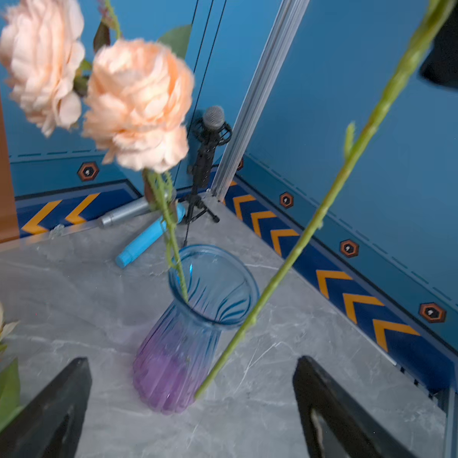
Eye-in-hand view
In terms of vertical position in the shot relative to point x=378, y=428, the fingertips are further up.
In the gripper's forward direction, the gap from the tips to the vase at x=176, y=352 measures 14.5 cm.
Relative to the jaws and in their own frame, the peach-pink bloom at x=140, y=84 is 2.9 cm left, 8.9 cm up and 9.2 cm forward.
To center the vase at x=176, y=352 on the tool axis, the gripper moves 2.2 cm left and 17.4 cm down.
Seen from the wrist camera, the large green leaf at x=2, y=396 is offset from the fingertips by 21.5 cm left.
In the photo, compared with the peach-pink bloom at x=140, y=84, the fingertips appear lower.
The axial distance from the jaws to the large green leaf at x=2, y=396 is 11.2 cm.
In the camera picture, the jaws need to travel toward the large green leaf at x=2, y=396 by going down.
